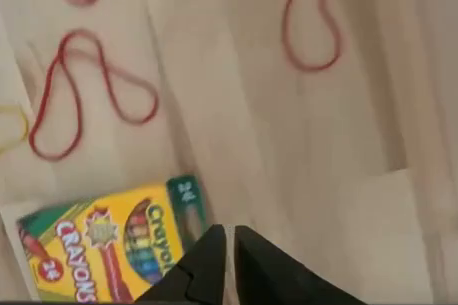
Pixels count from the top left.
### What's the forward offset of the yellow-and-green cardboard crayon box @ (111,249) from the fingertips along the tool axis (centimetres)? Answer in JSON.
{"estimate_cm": 7.5}

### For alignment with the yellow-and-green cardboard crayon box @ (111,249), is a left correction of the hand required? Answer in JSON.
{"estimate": true}

